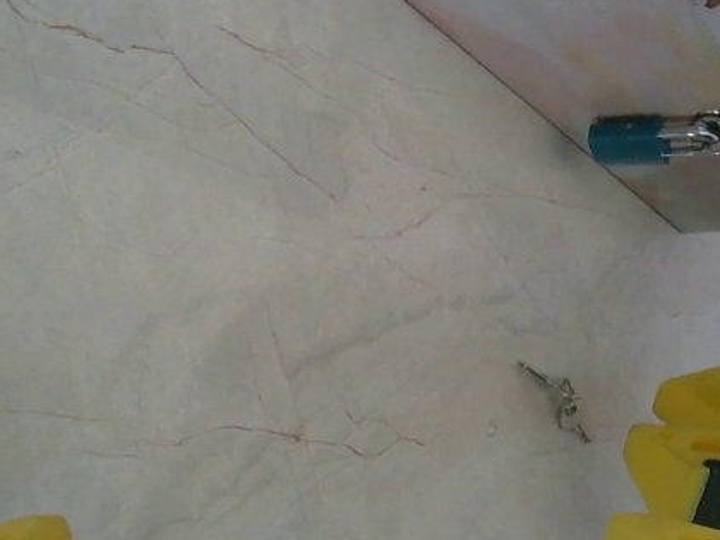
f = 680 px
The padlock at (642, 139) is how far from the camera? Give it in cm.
24.7 cm.
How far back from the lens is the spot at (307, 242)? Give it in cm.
18.5 cm.
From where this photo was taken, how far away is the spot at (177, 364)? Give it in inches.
6.2 in.
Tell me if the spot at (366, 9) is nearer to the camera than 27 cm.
Yes.
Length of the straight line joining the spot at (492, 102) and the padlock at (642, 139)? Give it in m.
0.056 m.
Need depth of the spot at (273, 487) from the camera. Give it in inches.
6.9 in.
